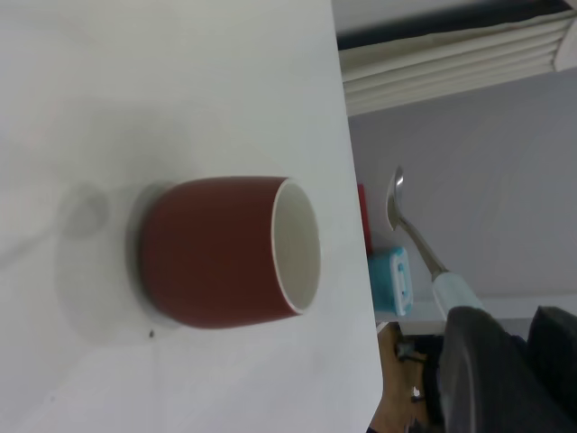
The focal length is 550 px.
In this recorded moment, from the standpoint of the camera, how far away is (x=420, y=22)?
1.169m

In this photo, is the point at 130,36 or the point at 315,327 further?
the point at 315,327

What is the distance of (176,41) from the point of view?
395mm

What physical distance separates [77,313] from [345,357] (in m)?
0.450

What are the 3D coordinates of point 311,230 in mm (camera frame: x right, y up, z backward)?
(11, -5, -366)

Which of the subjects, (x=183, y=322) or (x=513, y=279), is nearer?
(x=183, y=322)

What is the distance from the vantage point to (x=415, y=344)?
14.255 feet

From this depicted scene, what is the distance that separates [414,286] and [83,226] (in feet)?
4.610

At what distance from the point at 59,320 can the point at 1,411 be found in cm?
4.8

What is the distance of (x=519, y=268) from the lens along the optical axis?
58.89 inches

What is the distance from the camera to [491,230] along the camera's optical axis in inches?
58.81

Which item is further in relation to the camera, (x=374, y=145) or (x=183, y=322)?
(x=374, y=145)

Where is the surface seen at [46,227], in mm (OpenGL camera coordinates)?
(-119, -2, -267)

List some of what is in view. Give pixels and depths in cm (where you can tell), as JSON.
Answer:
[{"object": "red cup", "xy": [230, 253], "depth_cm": 29.9}, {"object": "spoon", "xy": [416, 237]}]

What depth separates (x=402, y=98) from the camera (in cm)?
127.6

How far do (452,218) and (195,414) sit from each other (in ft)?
4.148

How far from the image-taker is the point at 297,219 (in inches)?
13.96

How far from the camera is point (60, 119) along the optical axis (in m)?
0.284
